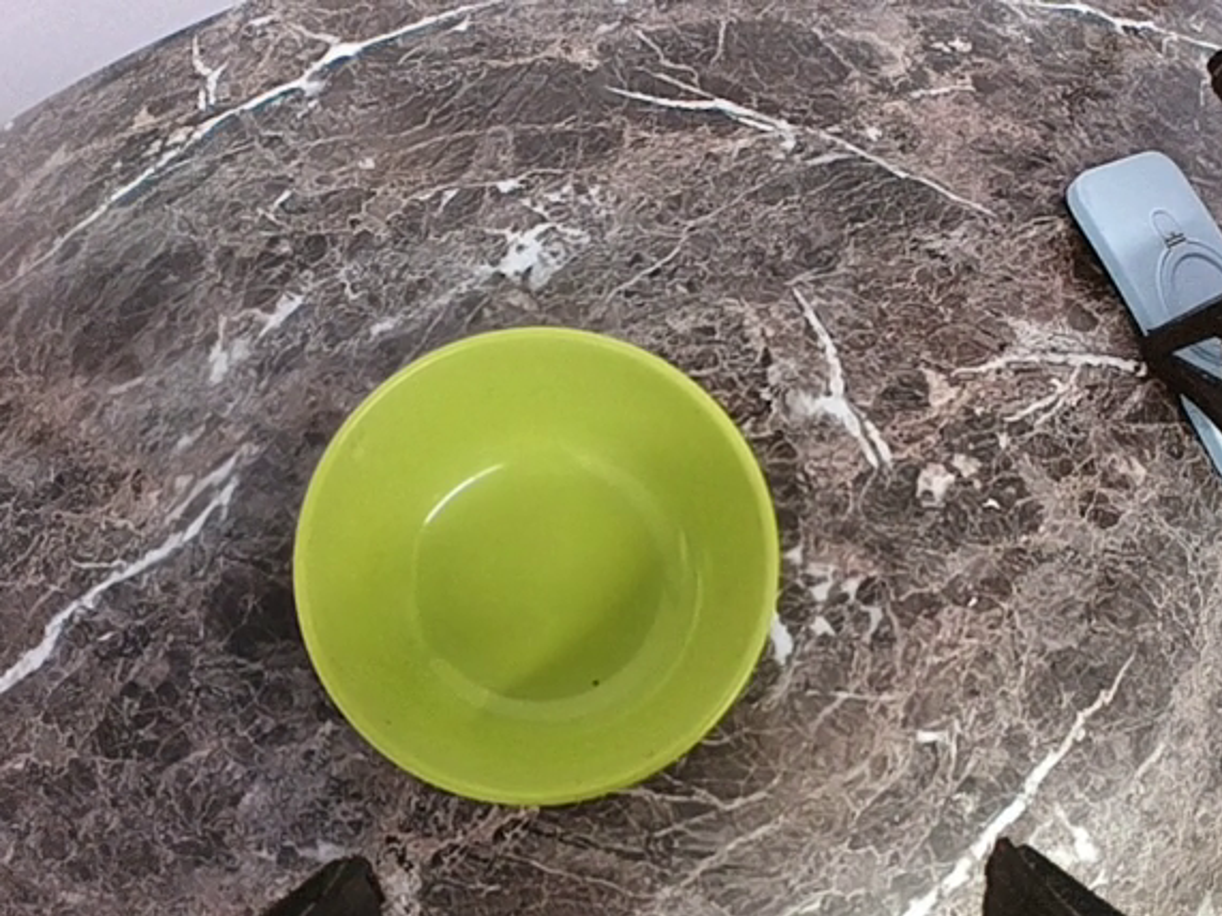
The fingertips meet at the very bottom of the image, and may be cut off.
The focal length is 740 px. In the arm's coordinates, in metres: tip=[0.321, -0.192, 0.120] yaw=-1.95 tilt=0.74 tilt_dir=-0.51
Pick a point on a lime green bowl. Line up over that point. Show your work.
Lime green bowl: at (540, 546)
Going straight down, the gripper lands at: (639, 828)
Error right in the picture ≈ -0.027 m
Error up in the picture ≈ 0.079 m
Picture right, in the arm's axes = (cos(yaw), sin(yaw)) = (cos(-1.95), sin(-1.95)) = (-0.370, -0.929)
Picture up, in the arm's axes = (-sin(yaw), cos(yaw)) = (0.929, -0.370)
Move = error right × picture right + error up × picture up = -0.027 × (-0.370, -0.929) + 0.079 × (0.929, -0.370) = (0.083, -0.004) m
Goal = tip + move = (0.321, -0.192) + (0.083, -0.004) = (0.404, -0.196) m
Length of the move = √(0.083² + (-0.004)²) = 0.083 m
Lined up to begin with (within 0.02 m)? 0.083 ≥ 0.02, so no
